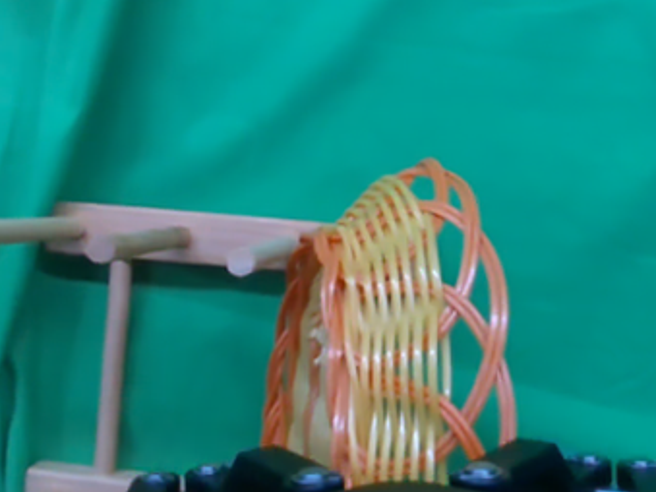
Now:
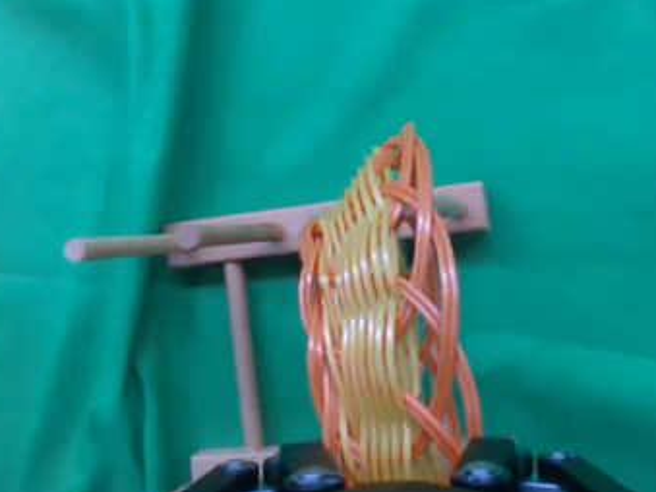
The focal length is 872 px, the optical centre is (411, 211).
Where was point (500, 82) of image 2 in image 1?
[469, 88]
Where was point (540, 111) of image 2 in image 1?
[509, 125]
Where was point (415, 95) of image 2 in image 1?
[375, 90]
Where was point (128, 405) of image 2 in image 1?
[2, 398]
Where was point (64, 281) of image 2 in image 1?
out of view
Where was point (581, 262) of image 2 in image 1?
[532, 292]
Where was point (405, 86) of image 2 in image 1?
[366, 78]
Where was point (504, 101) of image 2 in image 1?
[471, 110]
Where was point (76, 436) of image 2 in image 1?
out of view
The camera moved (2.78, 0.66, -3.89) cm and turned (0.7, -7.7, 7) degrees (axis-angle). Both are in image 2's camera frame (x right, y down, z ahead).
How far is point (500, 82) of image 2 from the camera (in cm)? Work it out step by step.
In image 1: (469, 88)
Lens distortion: small
Corrected for the turn = (469, 88) rotated by (-0.7, 7.7, -7) degrees = (573, 83)
Parallax in x = 573 − 500 = 73 px
Pixels from centre = 573 − 411 = 162 px
Depth = (focal length × move right − pixels from centre × move ahead) ÷ parallax = (872 × 2.78 − 162 × (-3.89)) ÷ 73 = (2424.16 − (-630.18)) ÷ 73 = 3054.34 ÷ 73 = 41.8 cm
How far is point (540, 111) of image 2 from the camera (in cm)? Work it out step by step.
In image 1: (509, 125)
Lens distortion: small
Corrected for the turn = (509, 125) rotated by (-0.7, 7.7, -7) degrees = (619, 115)
Parallax in x = 619 − 540 = 79 px
Pixels from centre = 619 − 411 = 208 px
Depth = (focal length × move right − pixels from centre × move ahead) ÷ parallax = (872 × 2.78 − 208 × (-3.89)) ÷ 79 = (2424.16 − (-809.12)) ÷ 79 = 3233.28 ÷ 79 = 40.9 cm
